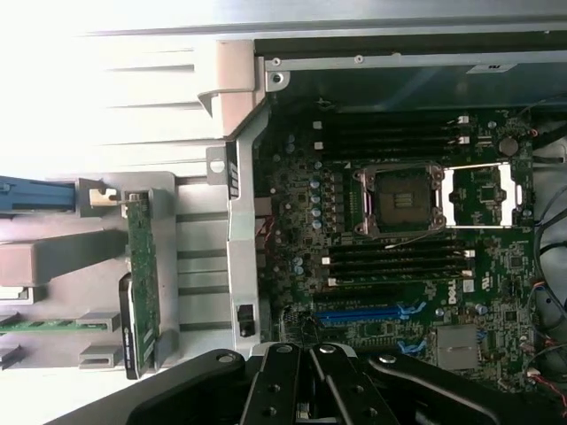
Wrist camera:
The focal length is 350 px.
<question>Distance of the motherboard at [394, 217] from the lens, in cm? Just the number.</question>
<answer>36.1</answer>
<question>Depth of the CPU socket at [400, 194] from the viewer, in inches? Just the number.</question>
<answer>14.2</answer>
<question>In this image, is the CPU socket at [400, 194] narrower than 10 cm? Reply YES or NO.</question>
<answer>YES</answer>
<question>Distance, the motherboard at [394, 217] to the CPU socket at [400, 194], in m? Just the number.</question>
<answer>0.025</answer>
